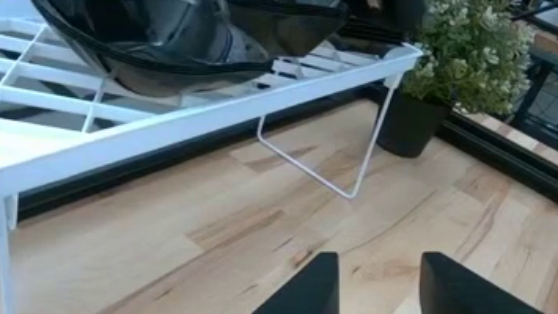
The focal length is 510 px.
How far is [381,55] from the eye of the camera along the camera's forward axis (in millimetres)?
392

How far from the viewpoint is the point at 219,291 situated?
0.35 m

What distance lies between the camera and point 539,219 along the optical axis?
1.807 ft

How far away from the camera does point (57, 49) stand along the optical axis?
263mm

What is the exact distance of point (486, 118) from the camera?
2.499 feet

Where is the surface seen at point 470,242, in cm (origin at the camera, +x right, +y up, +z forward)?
(18.7, -8.3, 47.5)

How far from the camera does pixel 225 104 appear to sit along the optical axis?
25.0 centimetres

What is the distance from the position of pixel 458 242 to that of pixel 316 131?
210 mm

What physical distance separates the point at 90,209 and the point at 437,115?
36.5cm

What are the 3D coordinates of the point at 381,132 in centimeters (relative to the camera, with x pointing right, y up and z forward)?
(12.1, 2.9, 59.5)

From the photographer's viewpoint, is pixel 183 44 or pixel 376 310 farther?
pixel 376 310

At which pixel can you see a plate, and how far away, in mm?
(146, 35), 250 mm

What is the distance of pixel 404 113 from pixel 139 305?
13.94 inches

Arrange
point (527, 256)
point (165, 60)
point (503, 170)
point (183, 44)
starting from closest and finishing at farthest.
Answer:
point (165, 60) → point (183, 44) → point (527, 256) → point (503, 170)

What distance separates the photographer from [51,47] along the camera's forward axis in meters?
0.26

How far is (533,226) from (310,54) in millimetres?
353

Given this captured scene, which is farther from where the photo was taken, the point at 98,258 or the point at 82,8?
the point at 98,258

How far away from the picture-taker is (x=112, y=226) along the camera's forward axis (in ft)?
1.25
